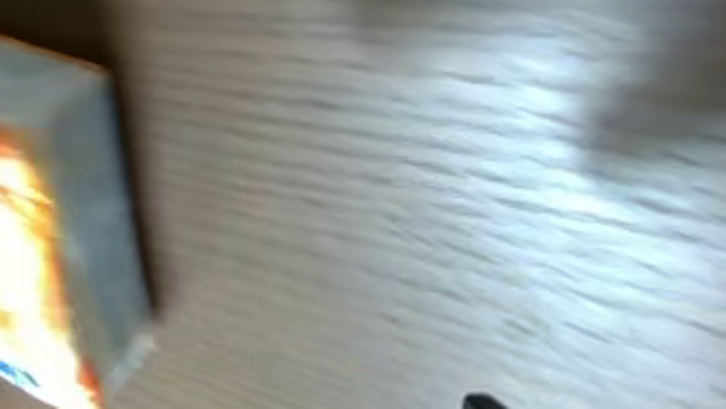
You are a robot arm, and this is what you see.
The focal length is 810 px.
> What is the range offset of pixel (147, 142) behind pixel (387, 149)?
22mm
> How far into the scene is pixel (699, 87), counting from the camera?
98mm
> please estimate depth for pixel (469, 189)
119mm
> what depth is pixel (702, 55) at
95mm
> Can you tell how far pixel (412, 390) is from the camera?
153mm
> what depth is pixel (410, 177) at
122mm
